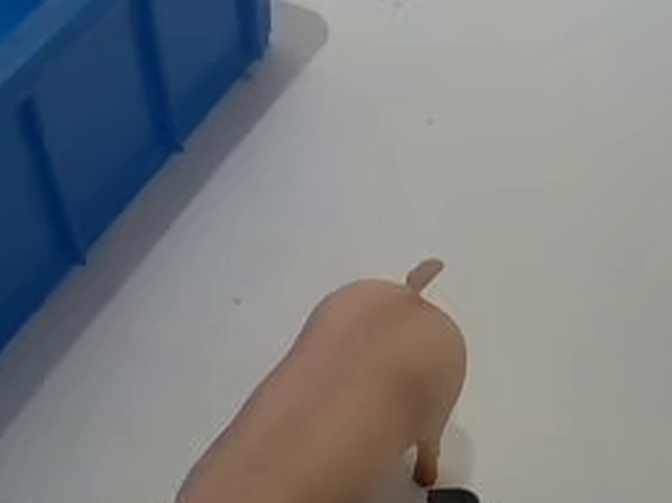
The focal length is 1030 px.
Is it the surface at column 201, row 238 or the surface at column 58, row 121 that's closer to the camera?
the surface at column 58, row 121
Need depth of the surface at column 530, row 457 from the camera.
22.1 centimeters
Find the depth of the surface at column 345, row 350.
17.5 centimeters
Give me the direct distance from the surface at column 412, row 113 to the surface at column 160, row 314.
9.6 centimeters
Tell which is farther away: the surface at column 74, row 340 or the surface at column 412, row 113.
the surface at column 412, row 113
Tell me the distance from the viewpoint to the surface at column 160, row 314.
24.7 centimeters
